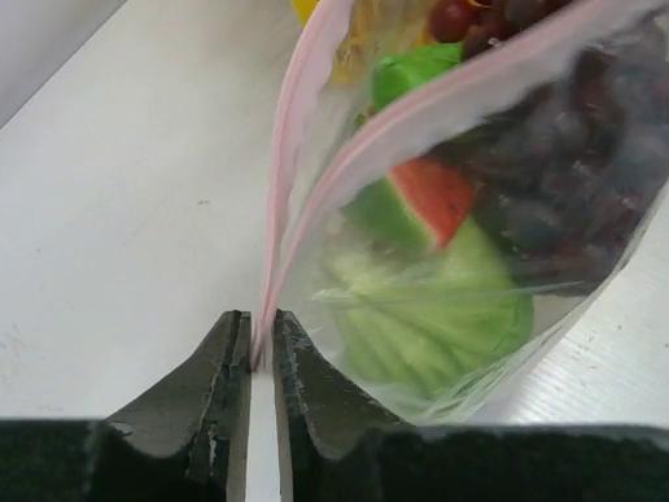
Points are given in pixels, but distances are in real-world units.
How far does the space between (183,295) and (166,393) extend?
0.412m

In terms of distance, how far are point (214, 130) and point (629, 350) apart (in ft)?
1.317

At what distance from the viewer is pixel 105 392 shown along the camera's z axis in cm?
45.9

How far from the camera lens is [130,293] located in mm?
495

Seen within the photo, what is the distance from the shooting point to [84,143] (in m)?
0.584

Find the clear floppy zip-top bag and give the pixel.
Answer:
(619, 105)

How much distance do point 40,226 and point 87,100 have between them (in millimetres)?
160

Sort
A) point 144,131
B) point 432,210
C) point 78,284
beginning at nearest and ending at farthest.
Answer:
point 432,210
point 78,284
point 144,131

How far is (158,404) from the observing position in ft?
0.271

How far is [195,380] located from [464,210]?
0.160m

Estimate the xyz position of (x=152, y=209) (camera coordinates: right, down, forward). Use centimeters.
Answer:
(-17.7, -4.0, 53.0)

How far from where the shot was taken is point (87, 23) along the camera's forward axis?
2.144 ft

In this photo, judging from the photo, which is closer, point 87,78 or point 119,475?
point 119,475

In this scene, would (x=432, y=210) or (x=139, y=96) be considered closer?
(x=432, y=210)

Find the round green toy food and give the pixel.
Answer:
(436, 322)

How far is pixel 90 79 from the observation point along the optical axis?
2.049 feet

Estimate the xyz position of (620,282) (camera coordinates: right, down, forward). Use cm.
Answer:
(20.3, 2.2, 42.7)

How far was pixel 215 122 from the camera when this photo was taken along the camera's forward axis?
56.0 centimetres

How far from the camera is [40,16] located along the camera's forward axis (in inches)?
23.73
